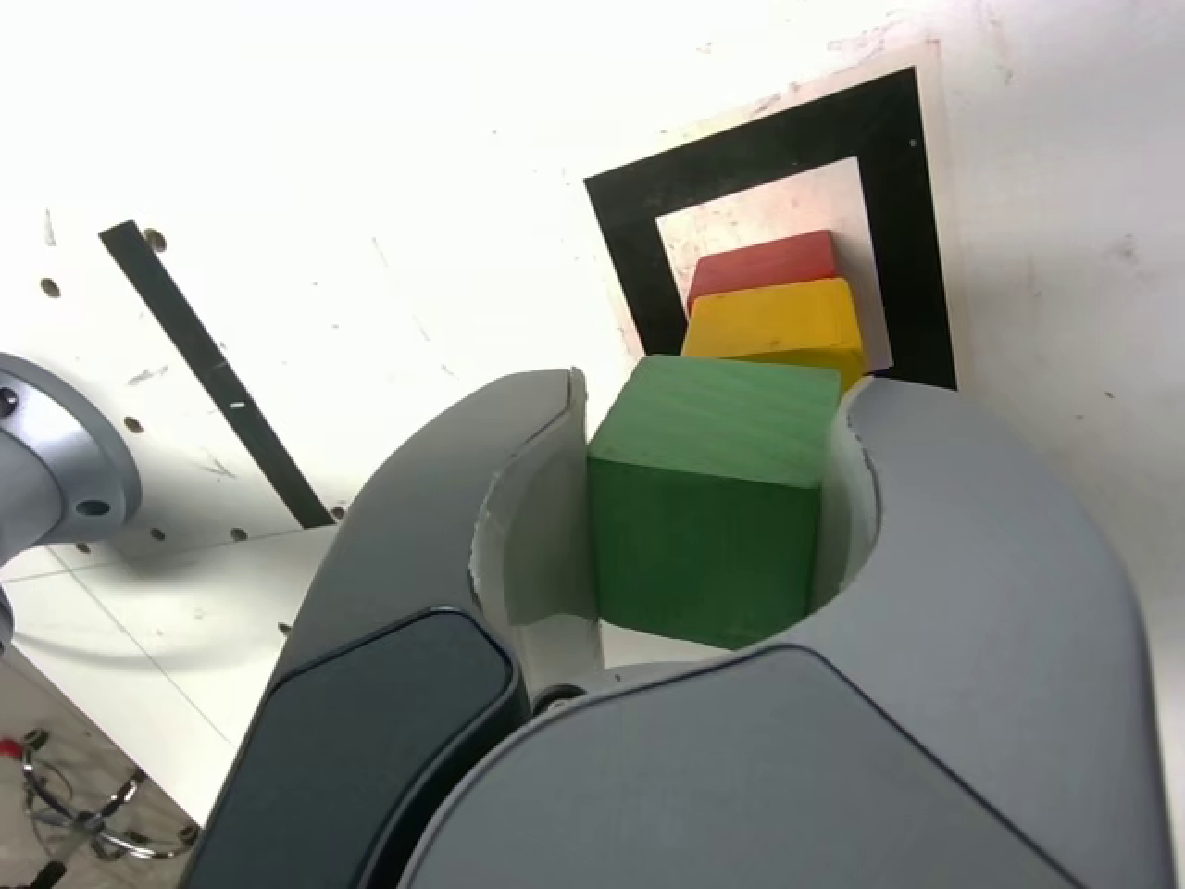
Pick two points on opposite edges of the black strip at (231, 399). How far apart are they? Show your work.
True size ≈ 14.9 cm
Endpoints: (115, 226), (316, 526)
Size in the image = √((316 − 115)² + (526 − 226)²) = 361 px
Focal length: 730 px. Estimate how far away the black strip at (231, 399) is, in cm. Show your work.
Depth = focal length × true size / size in the image = 730 × 14.9 / 361 = 30.1 cm
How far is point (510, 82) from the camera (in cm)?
21.6
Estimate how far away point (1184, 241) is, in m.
0.201
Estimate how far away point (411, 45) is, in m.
0.216
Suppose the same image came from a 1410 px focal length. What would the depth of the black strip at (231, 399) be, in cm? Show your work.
Depth = focal length × true size / size in the image = 1410 × 14.9 / 361 = 58.2 cm
